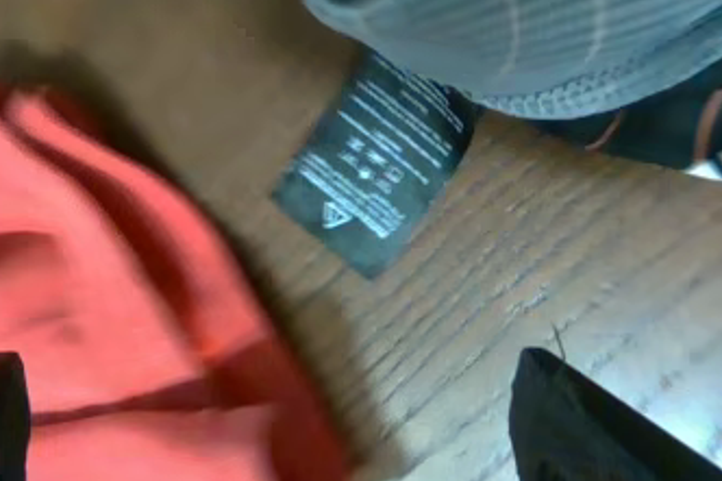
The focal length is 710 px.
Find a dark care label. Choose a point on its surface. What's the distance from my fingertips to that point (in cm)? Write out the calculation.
Where the fingertips would meet: at (263, 408), depth ≈ 9.5 cm
Dark care label: at (375, 162), depth ≈ 14.8 cm
Ahead = object depth - fingertip depth = 14.8 - 9.5 = 5.3 cm
Right of the fingertips ≈ 2.3 cm
Down from the fingertips ≈ -3.2 cm
Distance = √(ahead² + right² + down²) = √(5.3² + 2.3² + (-3.2)²) = 6.6 cm
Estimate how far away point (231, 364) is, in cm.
16.3
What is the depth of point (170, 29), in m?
0.163
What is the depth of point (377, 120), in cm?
14.7
